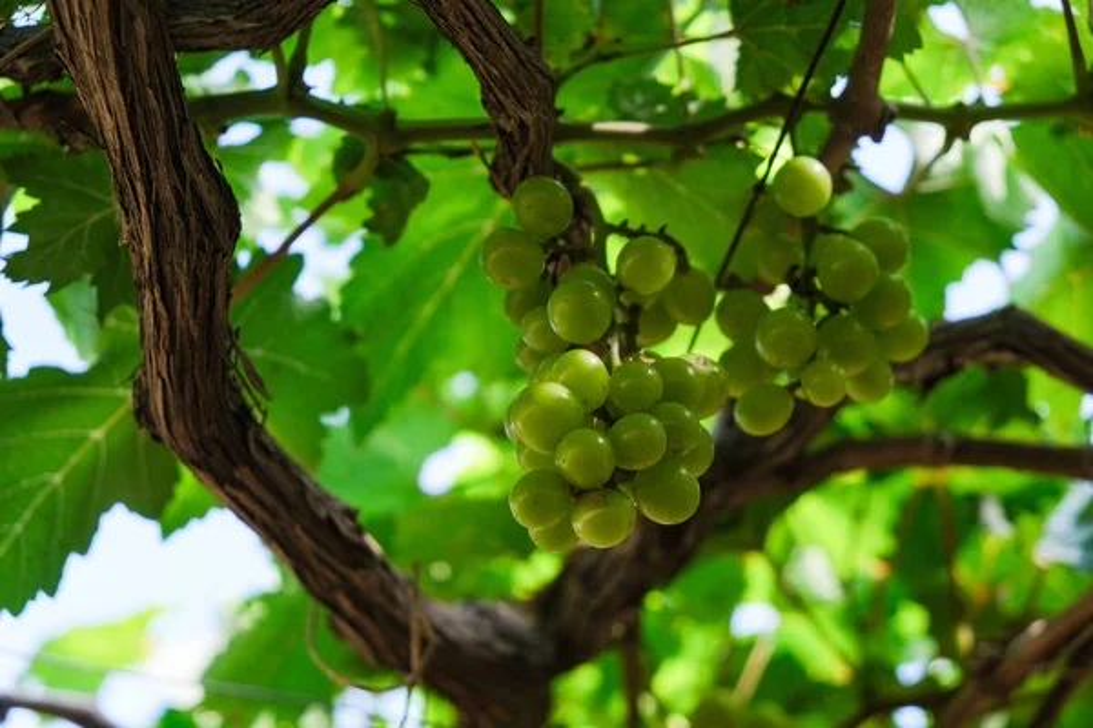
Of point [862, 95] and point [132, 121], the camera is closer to point [132, 121].
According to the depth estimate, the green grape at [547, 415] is 50.7 cm from the camera.
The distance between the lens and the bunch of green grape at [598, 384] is 52.3 cm.
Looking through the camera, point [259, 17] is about 53.0 cm away.
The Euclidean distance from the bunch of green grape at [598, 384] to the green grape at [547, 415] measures 2.5 cm.
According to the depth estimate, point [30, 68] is 55.5 cm from the camera.
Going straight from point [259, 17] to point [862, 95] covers 23.3 cm.
